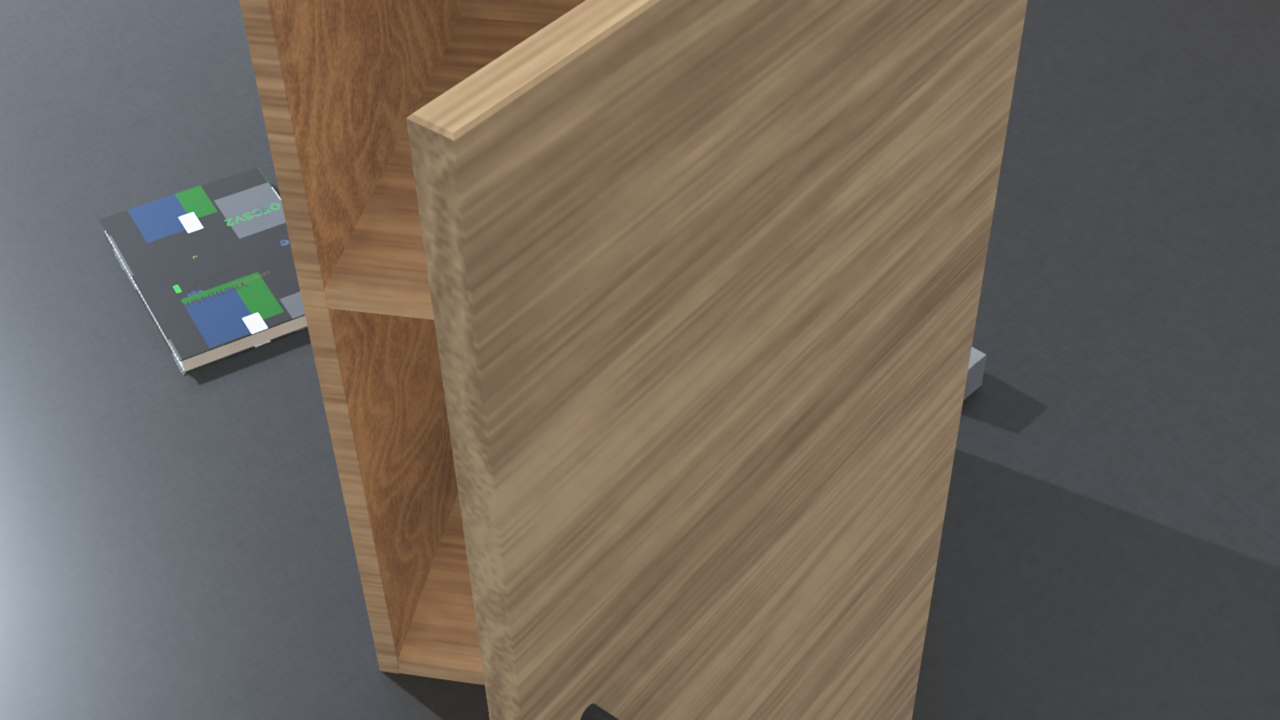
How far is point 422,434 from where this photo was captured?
3.018 feet

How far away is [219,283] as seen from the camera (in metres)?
1.17

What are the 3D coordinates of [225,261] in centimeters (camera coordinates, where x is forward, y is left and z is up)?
(118.5, 30.3, 7.2)

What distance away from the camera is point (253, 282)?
116.7 cm

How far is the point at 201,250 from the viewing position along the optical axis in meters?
1.20

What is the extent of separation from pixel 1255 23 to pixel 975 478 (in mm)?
632

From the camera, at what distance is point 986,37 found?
1.805ft

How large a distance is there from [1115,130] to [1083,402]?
325 millimetres

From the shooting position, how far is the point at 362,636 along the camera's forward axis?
948 mm

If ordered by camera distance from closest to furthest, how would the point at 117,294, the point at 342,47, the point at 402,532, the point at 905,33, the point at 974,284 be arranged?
the point at 905,33, the point at 974,284, the point at 342,47, the point at 402,532, the point at 117,294

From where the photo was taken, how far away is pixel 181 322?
1136 millimetres

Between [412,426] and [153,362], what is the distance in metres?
0.31

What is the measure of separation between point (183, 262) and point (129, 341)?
7.7 cm

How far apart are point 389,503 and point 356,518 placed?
0.110ft

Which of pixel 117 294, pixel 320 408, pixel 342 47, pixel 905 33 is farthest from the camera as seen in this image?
pixel 117 294

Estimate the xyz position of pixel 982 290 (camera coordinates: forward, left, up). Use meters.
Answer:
(1.166, -0.246, 0.050)

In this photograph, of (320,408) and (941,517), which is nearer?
(941,517)

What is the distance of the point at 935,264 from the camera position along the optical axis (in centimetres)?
60.2

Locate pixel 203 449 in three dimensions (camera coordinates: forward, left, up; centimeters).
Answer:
(106.3, 28.6, -5.9)

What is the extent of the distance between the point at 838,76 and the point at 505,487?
0.16 m

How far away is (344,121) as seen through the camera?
0.74 m

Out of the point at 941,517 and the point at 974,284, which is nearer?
the point at 974,284
